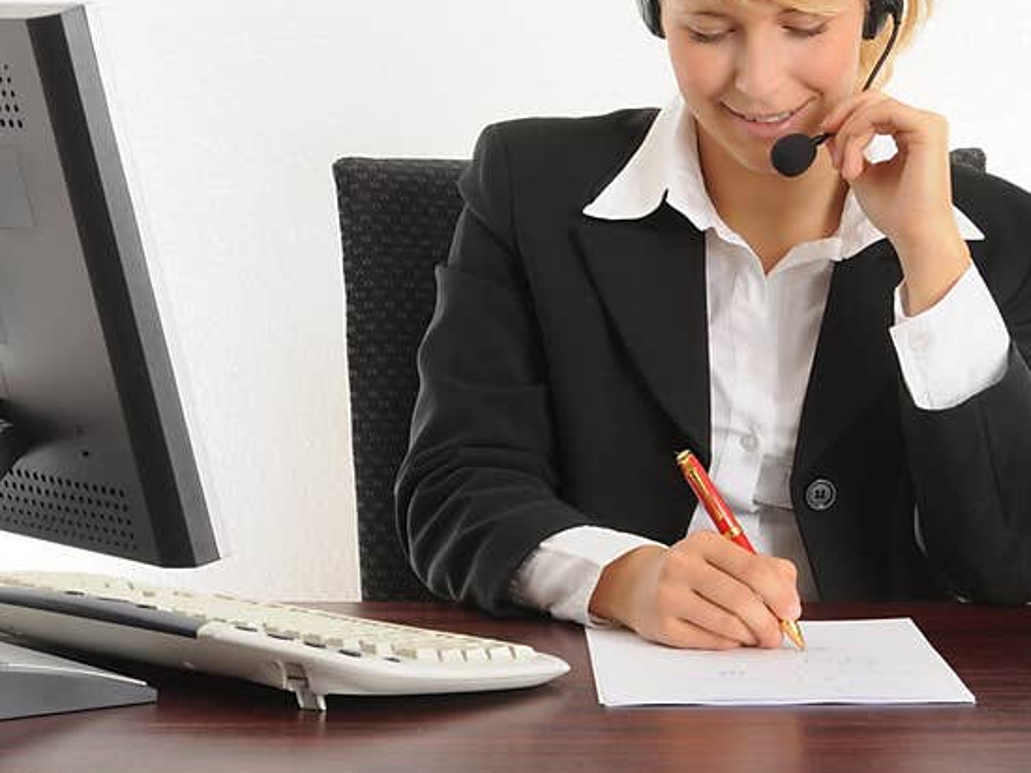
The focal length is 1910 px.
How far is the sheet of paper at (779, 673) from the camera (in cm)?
106.5
